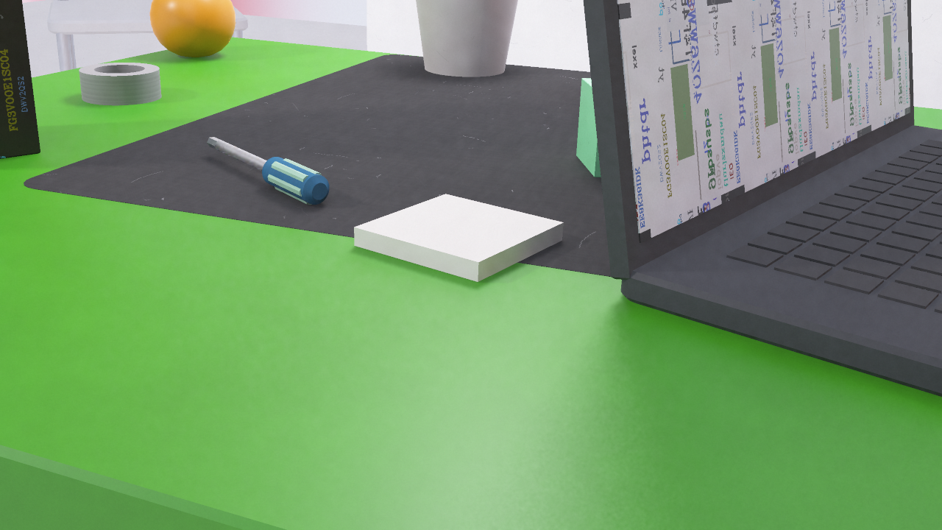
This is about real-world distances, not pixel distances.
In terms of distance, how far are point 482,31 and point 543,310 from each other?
452mm

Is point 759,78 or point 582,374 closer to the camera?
point 582,374

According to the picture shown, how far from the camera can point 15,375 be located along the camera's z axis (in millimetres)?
305

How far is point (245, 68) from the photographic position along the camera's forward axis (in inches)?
31.24

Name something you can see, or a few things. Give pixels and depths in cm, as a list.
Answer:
- screwdriver [281,174]: 47.7 cm
- tile [459,236]: 41.0 cm

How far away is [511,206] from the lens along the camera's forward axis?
18.80 inches

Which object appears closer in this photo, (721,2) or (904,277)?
(904,277)

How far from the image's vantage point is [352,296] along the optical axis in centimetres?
37.0

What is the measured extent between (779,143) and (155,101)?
1.343 ft

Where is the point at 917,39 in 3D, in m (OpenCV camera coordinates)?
(0.434, -0.219, 0.985)

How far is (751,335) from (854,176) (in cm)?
19.8

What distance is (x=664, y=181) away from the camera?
384 mm

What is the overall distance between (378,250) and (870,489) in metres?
0.216

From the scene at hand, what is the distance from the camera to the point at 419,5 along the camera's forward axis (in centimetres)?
78.3

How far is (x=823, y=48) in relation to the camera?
500 millimetres

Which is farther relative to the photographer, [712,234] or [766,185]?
[766,185]

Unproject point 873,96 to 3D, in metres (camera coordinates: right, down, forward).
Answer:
(0.222, -0.093, 0.559)

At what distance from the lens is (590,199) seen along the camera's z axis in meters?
0.492
